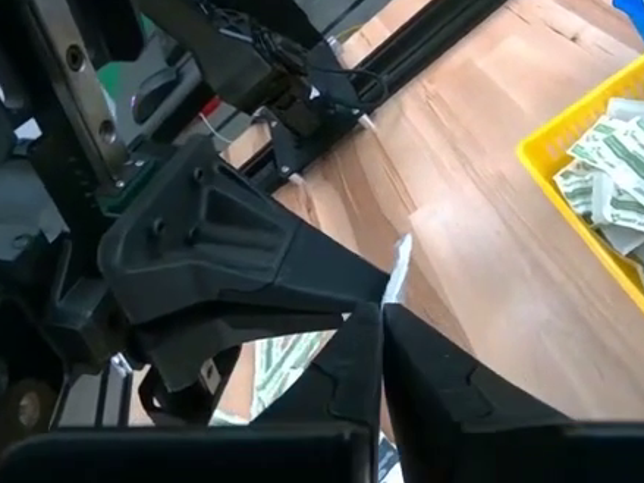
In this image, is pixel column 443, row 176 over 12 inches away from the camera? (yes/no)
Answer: yes
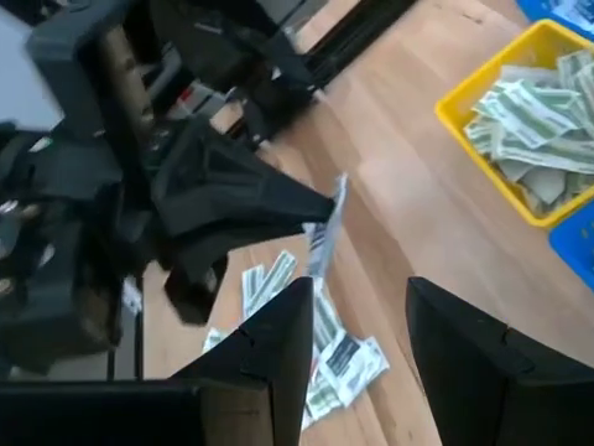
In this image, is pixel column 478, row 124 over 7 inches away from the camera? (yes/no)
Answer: yes
